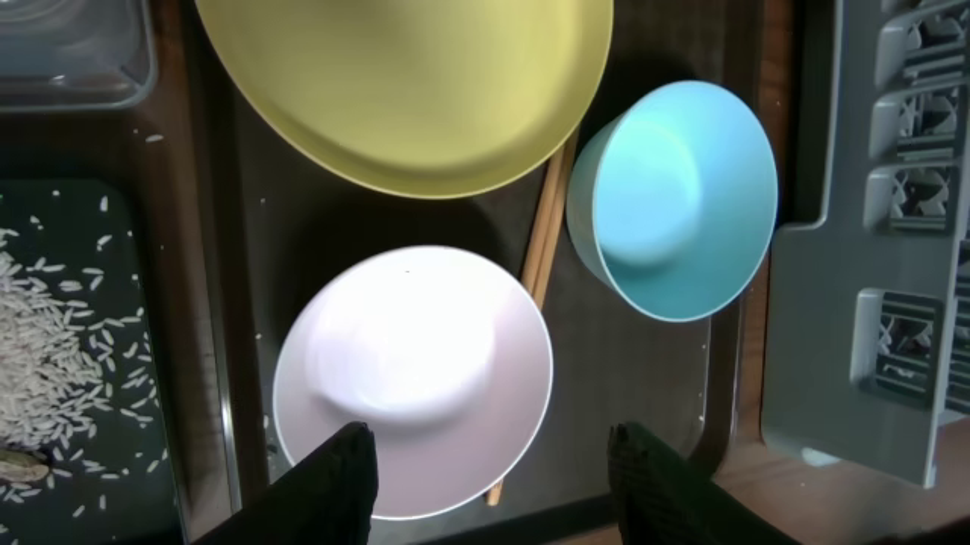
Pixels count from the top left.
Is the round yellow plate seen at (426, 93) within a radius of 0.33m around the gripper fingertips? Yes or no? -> yes
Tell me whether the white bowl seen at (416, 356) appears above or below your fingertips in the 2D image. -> above
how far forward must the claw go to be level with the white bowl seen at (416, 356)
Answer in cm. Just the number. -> 13.4
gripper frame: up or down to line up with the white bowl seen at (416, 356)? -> down
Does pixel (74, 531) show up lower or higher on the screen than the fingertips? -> lower
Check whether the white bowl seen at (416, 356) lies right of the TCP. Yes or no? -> no
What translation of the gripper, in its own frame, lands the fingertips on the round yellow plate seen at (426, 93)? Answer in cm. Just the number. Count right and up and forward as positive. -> -2.9, 4.6, 17.8
